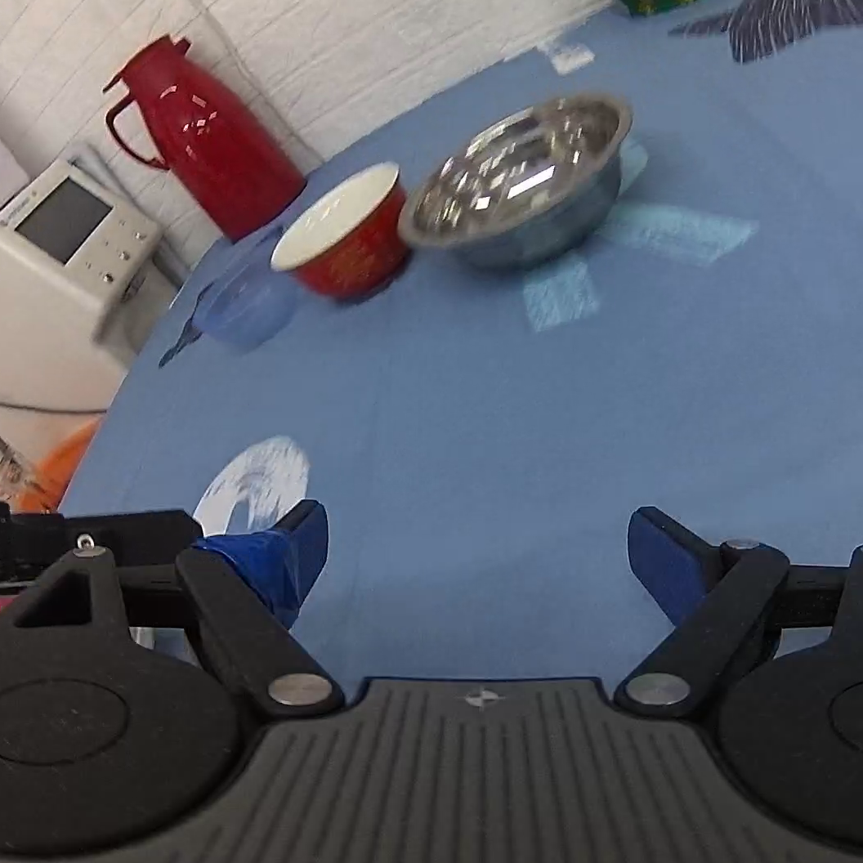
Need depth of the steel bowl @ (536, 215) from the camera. ~28.2 centimeters
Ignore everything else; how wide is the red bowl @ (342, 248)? ~8.7 centimeters
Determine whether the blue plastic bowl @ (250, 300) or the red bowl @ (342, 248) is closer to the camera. the red bowl
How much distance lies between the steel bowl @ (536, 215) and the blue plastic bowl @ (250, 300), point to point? ~24.9 centimeters
